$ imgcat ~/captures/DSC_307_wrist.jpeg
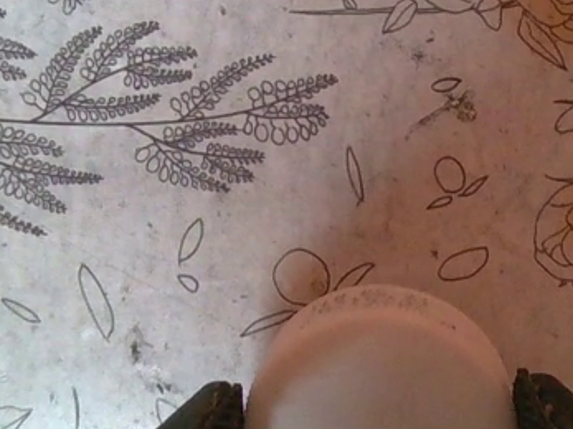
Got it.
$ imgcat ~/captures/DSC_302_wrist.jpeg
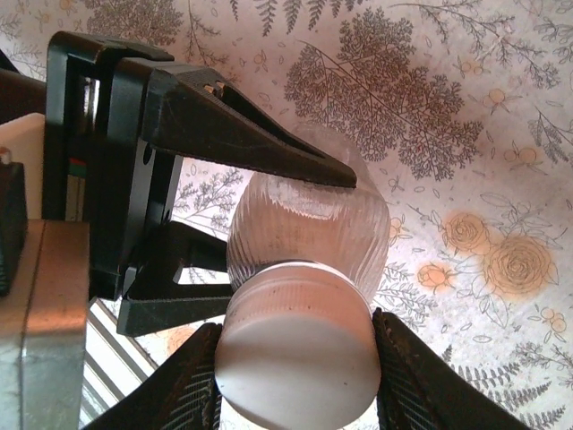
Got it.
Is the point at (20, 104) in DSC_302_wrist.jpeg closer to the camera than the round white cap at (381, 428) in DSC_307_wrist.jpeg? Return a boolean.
False
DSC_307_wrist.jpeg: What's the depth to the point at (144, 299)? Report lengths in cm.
About 10.9 cm.
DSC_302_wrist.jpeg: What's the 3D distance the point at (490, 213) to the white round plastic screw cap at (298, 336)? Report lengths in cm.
About 22.4 cm.
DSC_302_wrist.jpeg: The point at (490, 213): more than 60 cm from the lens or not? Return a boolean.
False
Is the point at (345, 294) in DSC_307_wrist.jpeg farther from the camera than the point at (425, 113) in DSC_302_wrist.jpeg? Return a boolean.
False
